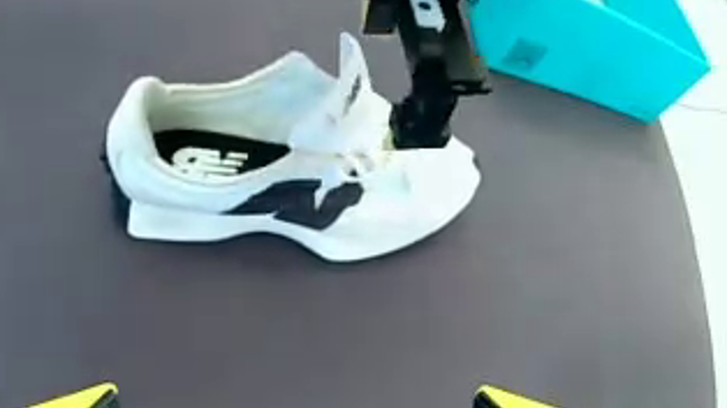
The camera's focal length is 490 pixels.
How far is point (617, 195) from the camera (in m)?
0.48
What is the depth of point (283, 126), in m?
0.35
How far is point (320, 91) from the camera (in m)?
0.32
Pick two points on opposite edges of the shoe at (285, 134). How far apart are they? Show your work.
Actual size ~ 14.4 cm
Edge pixels: (270, 63), (311, 254)
Apparent size = sqrt((311 - 270)**2 + (254 - 63)**2) = 195 px
